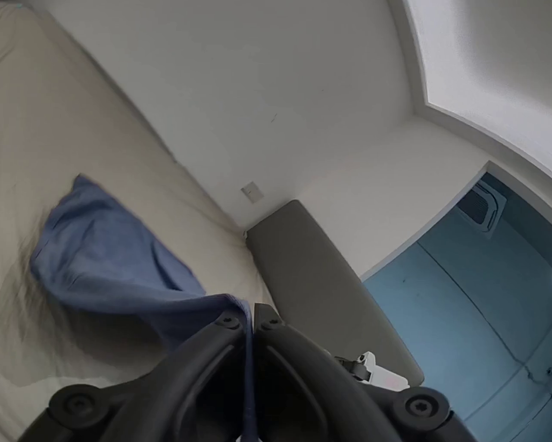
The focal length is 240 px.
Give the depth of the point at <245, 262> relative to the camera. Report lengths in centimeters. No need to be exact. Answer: Close to 144 cm.
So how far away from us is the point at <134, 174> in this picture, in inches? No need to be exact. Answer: Estimated at 30 in.
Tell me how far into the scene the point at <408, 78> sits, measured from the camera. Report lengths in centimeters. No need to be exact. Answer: 162 cm from the camera.
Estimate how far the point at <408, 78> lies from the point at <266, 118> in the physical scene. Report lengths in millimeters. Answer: Estimated: 1304 mm.
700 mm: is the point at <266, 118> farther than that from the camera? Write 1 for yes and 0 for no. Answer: 1
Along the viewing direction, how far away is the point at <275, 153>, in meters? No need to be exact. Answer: 1.62 m from the camera.
